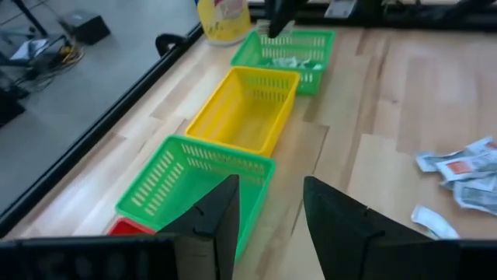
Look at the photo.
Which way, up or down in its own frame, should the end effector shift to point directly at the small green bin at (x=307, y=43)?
It's up in the gripper's frame.
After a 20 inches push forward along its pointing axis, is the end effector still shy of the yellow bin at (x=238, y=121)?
no
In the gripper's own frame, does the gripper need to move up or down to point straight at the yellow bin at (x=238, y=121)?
The gripper should go down.
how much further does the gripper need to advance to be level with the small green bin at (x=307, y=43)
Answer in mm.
Approximately 382 millimetres.
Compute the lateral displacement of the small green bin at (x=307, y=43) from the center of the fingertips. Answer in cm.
My estimate is 9 centimetres to the right.
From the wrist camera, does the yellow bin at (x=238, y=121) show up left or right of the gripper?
left
